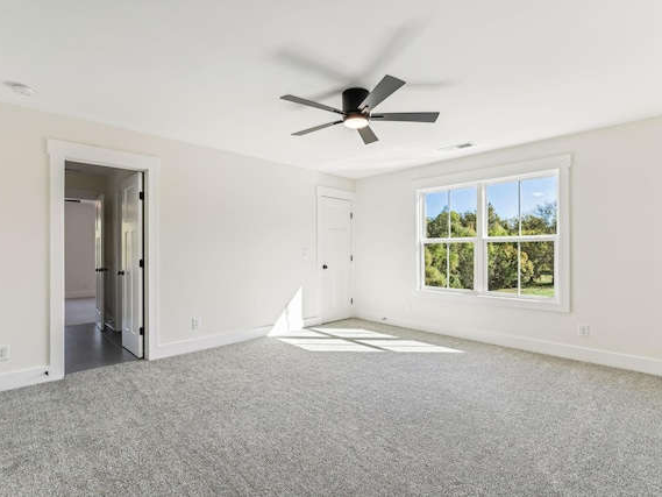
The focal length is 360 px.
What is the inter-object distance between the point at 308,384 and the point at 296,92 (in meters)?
2.49

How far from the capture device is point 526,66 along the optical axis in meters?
2.49

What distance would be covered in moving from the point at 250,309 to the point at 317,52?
3.39 metres

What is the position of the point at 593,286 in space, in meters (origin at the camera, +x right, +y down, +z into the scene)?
(2.80, 0.41, 3.82)

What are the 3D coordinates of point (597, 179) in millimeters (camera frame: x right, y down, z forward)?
(2810, -725, 3779)

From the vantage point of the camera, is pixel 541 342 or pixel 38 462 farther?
pixel 541 342

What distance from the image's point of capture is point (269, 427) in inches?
94.8

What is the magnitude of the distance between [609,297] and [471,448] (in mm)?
2661

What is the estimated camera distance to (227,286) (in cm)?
455

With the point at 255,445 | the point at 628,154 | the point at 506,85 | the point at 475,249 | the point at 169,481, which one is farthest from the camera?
the point at 475,249

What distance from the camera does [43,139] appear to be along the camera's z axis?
10.6ft

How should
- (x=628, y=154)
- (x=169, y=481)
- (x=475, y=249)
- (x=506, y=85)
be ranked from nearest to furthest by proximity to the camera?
(x=169, y=481) < (x=506, y=85) < (x=628, y=154) < (x=475, y=249)

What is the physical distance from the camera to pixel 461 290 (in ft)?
16.4

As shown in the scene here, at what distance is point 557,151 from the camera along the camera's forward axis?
404 centimetres

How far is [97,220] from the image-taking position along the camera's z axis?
18.9 feet

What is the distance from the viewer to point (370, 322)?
585 cm

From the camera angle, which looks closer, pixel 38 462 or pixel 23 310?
pixel 38 462

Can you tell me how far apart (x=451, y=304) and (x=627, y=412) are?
95.6 inches

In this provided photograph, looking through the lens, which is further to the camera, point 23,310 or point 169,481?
point 23,310

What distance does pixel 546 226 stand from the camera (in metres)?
4.22

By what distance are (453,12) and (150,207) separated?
3.41 m

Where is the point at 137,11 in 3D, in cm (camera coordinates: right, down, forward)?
(-103, -127, 190)

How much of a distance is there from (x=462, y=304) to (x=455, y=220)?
46.3 inches
